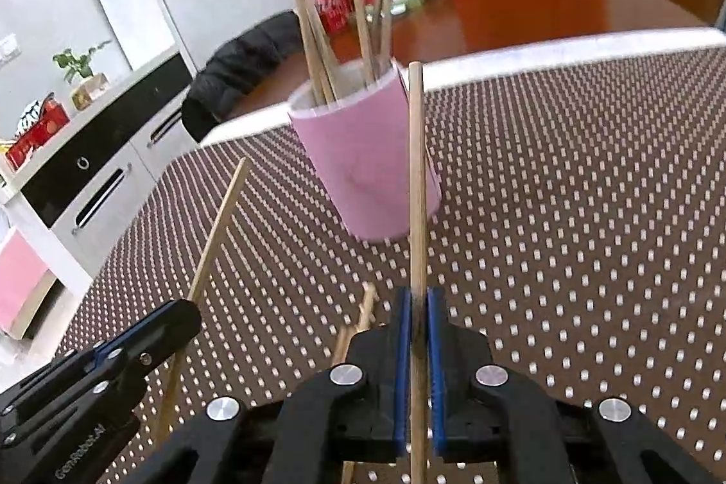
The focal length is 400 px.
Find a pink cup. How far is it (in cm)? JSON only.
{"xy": [354, 138], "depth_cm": 23.8}
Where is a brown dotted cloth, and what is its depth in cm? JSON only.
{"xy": [660, 233], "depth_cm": 21.4}
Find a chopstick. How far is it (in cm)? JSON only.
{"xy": [418, 170], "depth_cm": 15.5}
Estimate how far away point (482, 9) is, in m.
0.724
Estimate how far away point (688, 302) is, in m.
0.175
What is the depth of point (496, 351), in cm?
19.6
